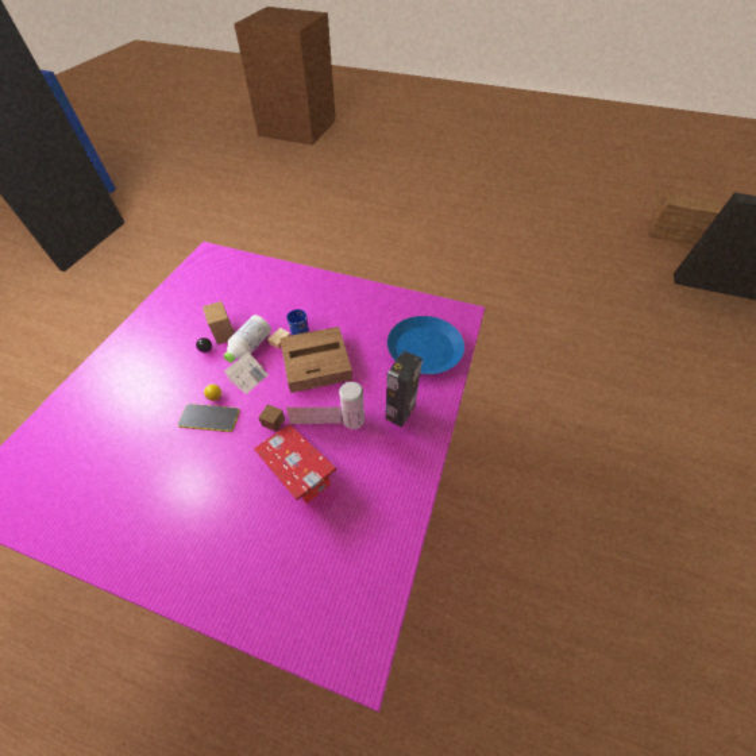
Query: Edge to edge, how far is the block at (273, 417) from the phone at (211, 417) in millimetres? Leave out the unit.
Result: 65
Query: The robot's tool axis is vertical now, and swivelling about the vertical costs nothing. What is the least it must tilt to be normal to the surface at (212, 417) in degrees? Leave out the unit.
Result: 0
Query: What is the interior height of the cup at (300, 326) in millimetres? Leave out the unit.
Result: 60
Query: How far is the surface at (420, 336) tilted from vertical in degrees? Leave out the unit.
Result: 90
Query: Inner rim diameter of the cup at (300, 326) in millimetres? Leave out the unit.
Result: 55
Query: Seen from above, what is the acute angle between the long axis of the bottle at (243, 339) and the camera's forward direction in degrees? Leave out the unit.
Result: 28
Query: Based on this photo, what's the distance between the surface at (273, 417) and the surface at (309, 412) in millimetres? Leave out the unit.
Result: 89
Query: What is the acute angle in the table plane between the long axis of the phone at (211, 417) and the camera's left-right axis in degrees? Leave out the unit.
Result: 6
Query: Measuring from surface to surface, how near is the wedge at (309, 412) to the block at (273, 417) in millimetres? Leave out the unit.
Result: 16
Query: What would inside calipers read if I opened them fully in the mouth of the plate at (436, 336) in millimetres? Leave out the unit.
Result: 214
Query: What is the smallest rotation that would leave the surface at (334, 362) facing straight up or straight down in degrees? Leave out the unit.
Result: 0
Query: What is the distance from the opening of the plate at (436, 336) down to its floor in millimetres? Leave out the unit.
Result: 21
